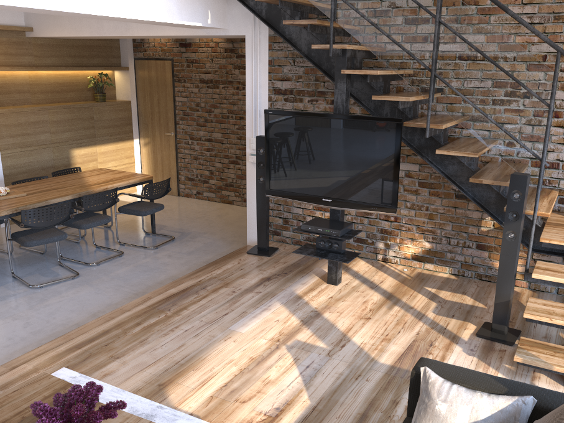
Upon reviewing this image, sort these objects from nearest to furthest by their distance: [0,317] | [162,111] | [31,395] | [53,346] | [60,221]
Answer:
[31,395]
[53,346]
[0,317]
[60,221]
[162,111]

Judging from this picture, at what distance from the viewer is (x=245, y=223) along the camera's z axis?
24.7 feet

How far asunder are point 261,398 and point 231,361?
1.54 ft

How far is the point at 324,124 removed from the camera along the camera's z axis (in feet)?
14.5

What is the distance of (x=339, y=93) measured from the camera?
4478 millimetres

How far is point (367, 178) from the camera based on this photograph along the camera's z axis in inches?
172

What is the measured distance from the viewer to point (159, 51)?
27.9 feet

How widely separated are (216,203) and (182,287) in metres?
3.83

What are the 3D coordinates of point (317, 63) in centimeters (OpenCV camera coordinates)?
(31, -130, 488)

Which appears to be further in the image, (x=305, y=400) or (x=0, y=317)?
(x=0, y=317)

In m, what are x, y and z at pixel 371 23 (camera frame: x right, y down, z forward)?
(0.65, -1.36, 4.04)

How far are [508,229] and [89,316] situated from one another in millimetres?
3431

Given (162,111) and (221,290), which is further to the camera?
(162,111)

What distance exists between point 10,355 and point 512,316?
3837 mm

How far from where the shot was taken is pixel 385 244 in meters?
5.44

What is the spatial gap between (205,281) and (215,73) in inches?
162

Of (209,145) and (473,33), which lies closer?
(473,33)

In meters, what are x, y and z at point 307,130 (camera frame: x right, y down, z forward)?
(0.21, -0.66, 4.53)

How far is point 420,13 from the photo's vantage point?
3.88m

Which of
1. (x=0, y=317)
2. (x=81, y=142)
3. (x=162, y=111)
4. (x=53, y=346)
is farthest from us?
(x=162, y=111)

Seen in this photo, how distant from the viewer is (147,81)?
28.7ft

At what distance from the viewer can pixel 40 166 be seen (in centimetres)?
758

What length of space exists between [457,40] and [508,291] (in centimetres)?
179
